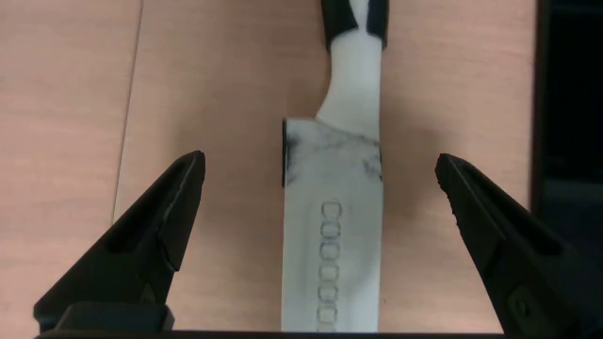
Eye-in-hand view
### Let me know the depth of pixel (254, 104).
16.8 centimeters.

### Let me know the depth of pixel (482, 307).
15.7 centimeters.

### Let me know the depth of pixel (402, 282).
15.8 centimeters.

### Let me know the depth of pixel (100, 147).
16.4 centimeters.

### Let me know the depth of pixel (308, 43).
16.9 centimeters.

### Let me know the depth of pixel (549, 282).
6.9 centimeters.

